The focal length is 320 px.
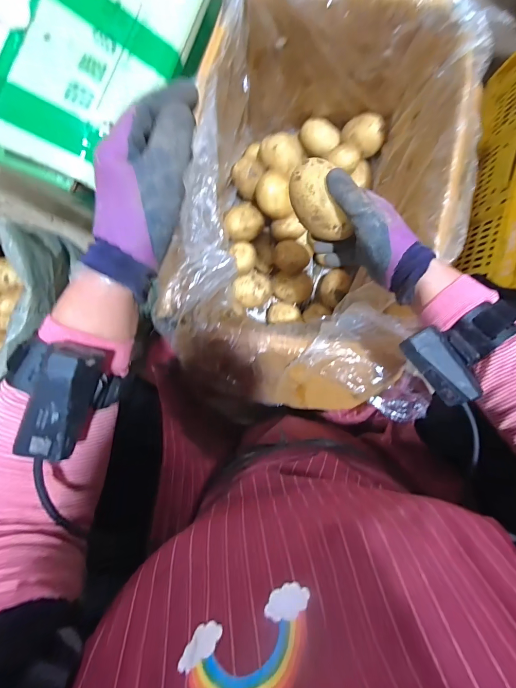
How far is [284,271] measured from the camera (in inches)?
24.84

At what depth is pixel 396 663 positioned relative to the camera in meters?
0.172

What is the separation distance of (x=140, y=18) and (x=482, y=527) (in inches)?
23.26

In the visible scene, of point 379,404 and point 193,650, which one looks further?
point 379,404

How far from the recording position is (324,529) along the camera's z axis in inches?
8.67

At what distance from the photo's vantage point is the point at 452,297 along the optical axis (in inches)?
11.51

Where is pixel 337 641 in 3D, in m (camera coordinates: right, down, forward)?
(0.039, 0.140, 0.179)

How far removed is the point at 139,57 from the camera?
34.0 cm

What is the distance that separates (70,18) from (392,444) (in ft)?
1.967

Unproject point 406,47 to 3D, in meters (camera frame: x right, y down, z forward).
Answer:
(0.220, -0.442, 0.415)

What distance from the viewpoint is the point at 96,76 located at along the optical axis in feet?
1.086

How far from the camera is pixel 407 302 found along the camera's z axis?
0.322m

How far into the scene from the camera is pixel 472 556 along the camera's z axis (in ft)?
0.686

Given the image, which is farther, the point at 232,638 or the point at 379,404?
the point at 379,404

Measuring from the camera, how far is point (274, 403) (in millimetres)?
497

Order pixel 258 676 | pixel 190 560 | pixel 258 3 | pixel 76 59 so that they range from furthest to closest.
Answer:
pixel 258 3 > pixel 76 59 > pixel 190 560 > pixel 258 676

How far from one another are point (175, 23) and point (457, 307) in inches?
18.14

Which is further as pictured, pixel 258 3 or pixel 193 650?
pixel 258 3

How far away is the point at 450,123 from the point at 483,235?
296 millimetres

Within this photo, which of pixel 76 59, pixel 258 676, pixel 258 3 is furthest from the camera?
pixel 258 3

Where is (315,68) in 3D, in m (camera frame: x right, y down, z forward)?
(0.096, -0.462, 0.473)

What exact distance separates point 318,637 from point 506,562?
0.392 feet

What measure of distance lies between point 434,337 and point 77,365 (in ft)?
0.918
